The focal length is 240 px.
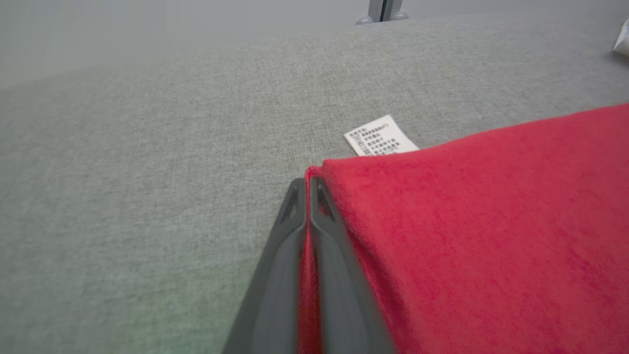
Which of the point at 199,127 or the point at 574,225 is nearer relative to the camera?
the point at 574,225

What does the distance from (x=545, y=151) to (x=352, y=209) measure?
100mm

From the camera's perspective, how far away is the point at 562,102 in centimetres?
13.1

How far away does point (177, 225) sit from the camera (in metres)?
0.10

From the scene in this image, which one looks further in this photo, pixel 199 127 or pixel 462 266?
pixel 199 127

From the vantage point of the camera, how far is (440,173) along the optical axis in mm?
108

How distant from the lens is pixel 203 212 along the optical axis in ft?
0.34

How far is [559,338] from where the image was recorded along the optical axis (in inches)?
2.74

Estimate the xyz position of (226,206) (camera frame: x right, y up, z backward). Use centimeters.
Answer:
(-3.8, -1.6, -10.5)

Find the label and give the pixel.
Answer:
(381, 141)

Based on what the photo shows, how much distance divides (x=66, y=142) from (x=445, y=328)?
21.0 centimetres

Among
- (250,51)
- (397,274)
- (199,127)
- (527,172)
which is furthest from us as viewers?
(250,51)

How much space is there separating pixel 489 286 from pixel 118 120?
20.5 cm

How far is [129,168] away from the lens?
0.12 metres

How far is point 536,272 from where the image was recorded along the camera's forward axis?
0.267 ft

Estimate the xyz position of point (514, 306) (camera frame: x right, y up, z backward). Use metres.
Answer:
(0.066, -0.045, -0.076)

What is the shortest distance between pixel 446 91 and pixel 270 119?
0.11 metres

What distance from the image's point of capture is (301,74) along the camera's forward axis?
16.3cm

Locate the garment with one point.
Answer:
(491, 236)
